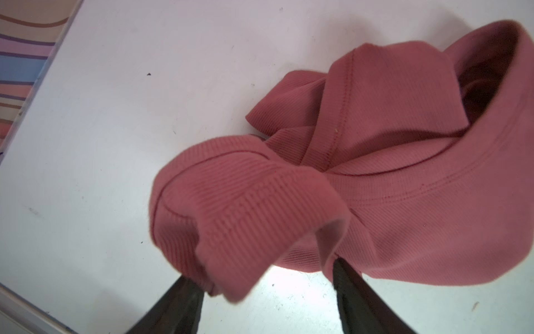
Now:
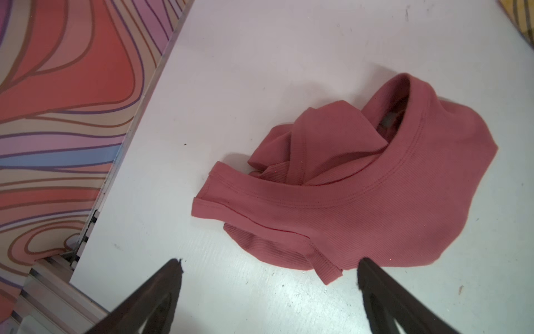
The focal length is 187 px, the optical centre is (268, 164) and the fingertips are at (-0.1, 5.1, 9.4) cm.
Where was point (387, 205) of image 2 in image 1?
[449, 213]
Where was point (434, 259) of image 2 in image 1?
[480, 282]
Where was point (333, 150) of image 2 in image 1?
[388, 121]
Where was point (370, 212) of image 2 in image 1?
[425, 220]
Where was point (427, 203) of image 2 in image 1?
[498, 215]
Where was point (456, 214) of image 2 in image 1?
[529, 234]
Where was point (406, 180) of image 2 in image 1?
[482, 182]
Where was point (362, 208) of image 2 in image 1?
[415, 212]
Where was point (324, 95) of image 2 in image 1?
[369, 39]
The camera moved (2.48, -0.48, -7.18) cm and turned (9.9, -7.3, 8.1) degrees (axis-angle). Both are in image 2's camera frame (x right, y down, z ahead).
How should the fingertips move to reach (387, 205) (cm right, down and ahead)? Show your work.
Match in image 1: (449, 213)
Lens distortion: small
Corrected for the turn = (449, 213) rotated by (-9.9, 7.3, -8.1) degrees = (524, 226)
Parallax in x = 524 - 387 = 137 px
Pixels from centre = 524 - 268 = 256 px
Depth = (focal length * move right - pixels from centre * move ahead) / parallax = (187 * 2.48 - 256 * (-7.18)) / 137 = (463.76 - (-1838.08)) / 137 = 2301.84 / 137 = 16.8 cm
Right of the camera ≈ 10.7 cm
Down from the camera ≈ 3.5 cm
Offset = (right, down, depth) - fingertips = (10.7, 3.5, 16.8) - (-0.1, 5.1, 9.4) = (10.8, -1.6, 7.4) cm
Between the fingers? no
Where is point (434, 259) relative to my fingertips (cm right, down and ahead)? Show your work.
Match in image 1: (480, 282)
Lens distortion: small
Corrected for the turn = (480, 282) rotated by (-9.9, 7.3, -8.1) degrees = (607, 318)
Parallax in x = 607 - 434 = 173 px
Pixels from centre = 607 - 268 = 339 px
Depth = (focal length * move right - pixels from centre * move ahead) / parallax = (187 * 2.48 - 339 * (-7.18)) / 173 = (463.76 - (-2434.02)) / 173 = 2897.78 / 173 = 16.8 cm
Right of the camera ≈ 14.9 cm
Down from the camera ≈ 8.0 cm
Offset = (right, down, depth) - fingertips = (14.9, 8.0, 16.8) - (-0.1, 5.1, 9.4) = (15.0, 2.9, 7.4) cm
Between the fingers? no
